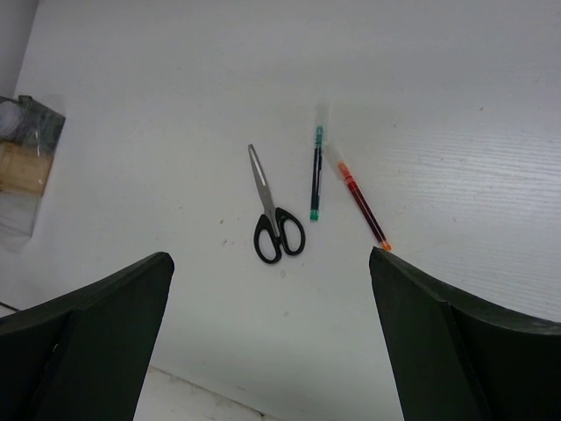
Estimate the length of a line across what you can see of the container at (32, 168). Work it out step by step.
Actual span: about 21.9 cm
Edges: (32, 98), (32, 231)
Apparent span = 231 - 98 = 133 px
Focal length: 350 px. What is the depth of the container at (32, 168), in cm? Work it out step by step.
Distance from the camera = focal length * actual span / apparent span = 350 * 21.9 / 133 = 57.6 cm
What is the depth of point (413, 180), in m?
0.37
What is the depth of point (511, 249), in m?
0.33
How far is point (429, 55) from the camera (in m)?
0.38
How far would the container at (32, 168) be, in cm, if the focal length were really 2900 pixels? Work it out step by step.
Distance from the camera = focal length * actual span / apparent span = 2900 * 21.9 / 133 = 477.5 cm
